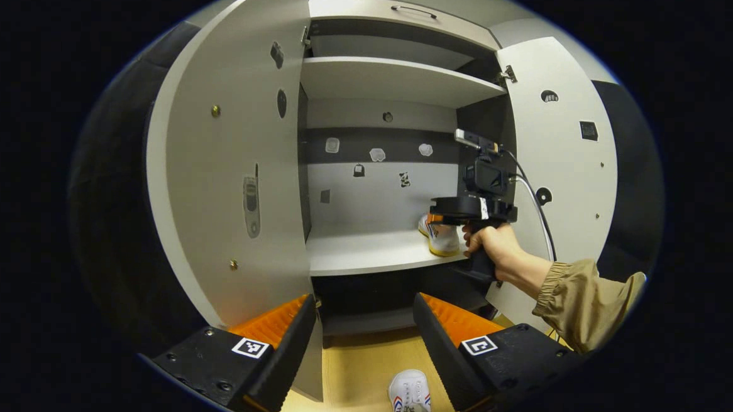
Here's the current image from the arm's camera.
How far from the camera would you say the cabinet at (394, 81) is?
A. 60.0 centimeters
B. 35.5 centimeters
C. 101.4 centimeters
Answer:
B
What is the depth value of pixel (400, 183)?
A. 55.4 centimeters
B. 112.3 centimeters
Answer:
A
Straight-line distance, the cabinet at (394, 81) to pixel (375, 211)?
A. 177.4 centimeters
B. 107.1 centimeters
C. 64.7 centimeters
D. 39.0 centimeters
Answer:
D
Range to pixel (381, 295)?
A. 49.0 centimeters
B. 98.2 centimeters
Answer:
A
Quick one: depth of pixel (375, 211)?
A. 56.8 centimeters
B. 33.6 centimeters
Answer:
A
